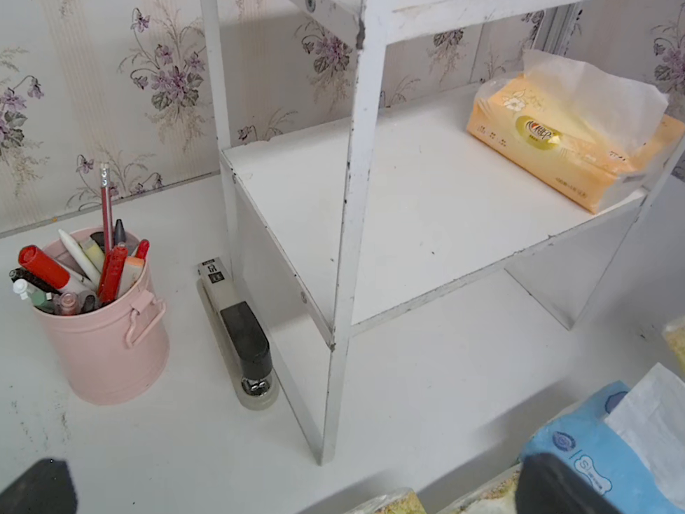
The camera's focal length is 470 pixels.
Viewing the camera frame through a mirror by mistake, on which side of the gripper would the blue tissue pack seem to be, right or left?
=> Left.
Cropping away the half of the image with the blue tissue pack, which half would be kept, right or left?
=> Left.
